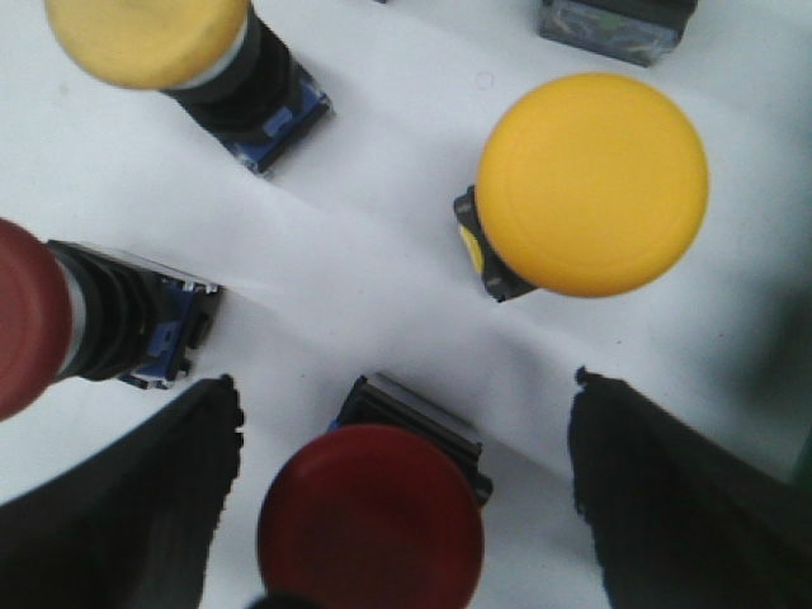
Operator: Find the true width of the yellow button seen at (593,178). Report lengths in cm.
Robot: 3.8 cm.
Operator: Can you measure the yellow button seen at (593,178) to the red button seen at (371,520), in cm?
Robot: 6.8 cm.
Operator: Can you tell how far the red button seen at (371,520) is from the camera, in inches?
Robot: 4.1 in.
